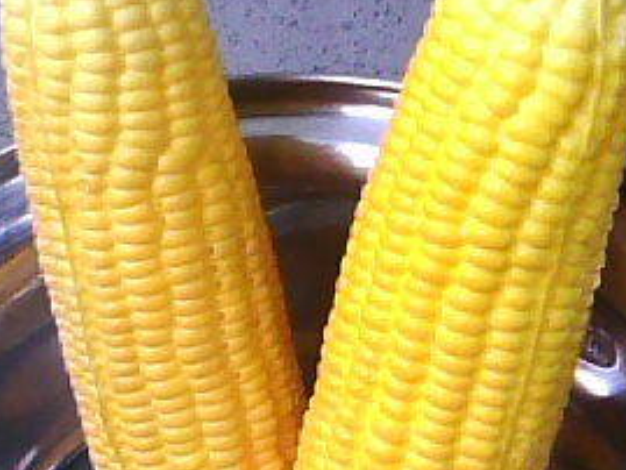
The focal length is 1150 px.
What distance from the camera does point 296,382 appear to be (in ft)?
0.822

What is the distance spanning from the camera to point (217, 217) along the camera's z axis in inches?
8.62

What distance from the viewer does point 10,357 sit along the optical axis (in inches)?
11.13

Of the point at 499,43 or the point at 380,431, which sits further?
the point at 380,431

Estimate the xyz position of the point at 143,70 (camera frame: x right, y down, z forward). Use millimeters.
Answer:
(-30, -29, 202)

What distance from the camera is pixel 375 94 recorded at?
0.819 ft

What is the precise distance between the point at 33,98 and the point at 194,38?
0.031 metres

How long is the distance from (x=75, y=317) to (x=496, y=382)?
8.5cm

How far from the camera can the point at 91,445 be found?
24.9cm

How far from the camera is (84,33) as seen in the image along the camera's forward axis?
0.198 meters

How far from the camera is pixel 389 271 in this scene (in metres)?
0.200

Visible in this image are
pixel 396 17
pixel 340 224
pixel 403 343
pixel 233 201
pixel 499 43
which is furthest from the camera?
pixel 396 17

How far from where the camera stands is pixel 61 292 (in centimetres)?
22.9

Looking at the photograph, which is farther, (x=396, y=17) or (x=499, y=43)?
(x=396, y=17)

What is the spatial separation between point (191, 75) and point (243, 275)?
4.3 centimetres

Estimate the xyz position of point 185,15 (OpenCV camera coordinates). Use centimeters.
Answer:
(-2.3, -3.9, 20.6)

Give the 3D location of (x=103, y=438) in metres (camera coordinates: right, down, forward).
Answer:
(-0.044, 0.043, 0.242)

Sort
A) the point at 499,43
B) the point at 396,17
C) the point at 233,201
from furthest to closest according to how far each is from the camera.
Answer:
the point at 396,17 > the point at 233,201 > the point at 499,43

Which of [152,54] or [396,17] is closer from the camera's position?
[152,54]

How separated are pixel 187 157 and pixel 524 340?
6.9cm

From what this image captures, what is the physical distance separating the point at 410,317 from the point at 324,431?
3.5cm

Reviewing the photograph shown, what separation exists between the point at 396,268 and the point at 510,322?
21 millimetres

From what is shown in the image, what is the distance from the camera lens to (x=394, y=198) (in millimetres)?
199
